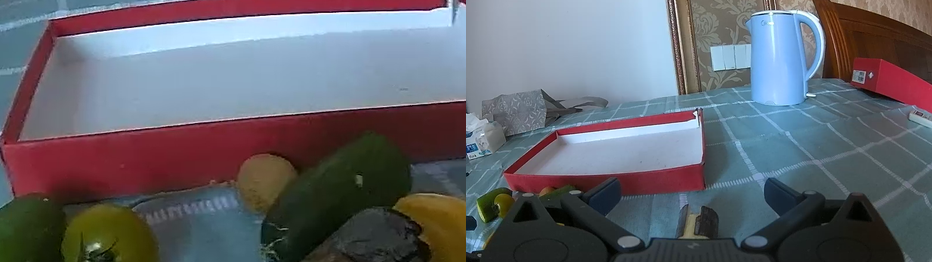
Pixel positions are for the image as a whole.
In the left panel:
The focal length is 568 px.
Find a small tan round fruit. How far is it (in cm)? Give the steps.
Pixel: (266, 181)
Opposite edges: (242, 201), (279, 157)
Span in pixels = sqrt((279 - 242)^2 + (201 - 157)^2) = 57 px
Physical span ≈ 2.4 cm
Distance from the camera = focal length * physical span / span in pixels = 568 * 2.4 / 57 = 23.9 cm
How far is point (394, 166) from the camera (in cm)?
21.9
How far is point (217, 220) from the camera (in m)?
0.237
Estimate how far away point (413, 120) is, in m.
0.248
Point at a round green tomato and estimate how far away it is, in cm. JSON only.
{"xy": [109, 250], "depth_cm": 18.3}
